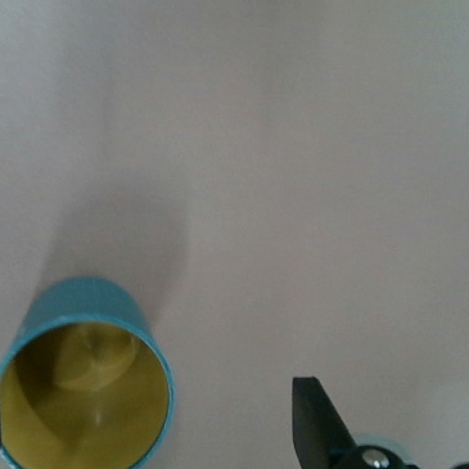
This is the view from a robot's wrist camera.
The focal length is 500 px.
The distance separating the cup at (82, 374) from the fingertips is 140 mm.
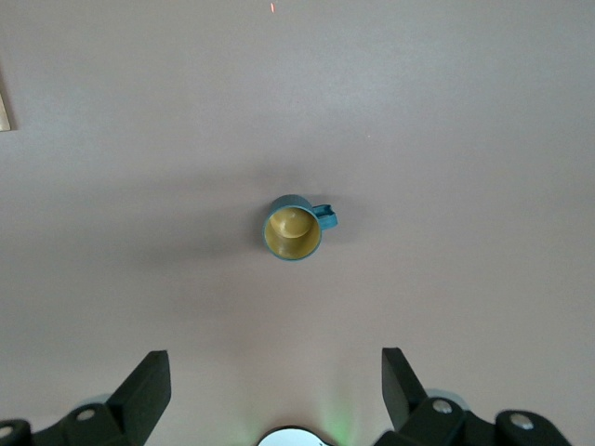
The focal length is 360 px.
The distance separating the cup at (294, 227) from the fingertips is 419 mm.
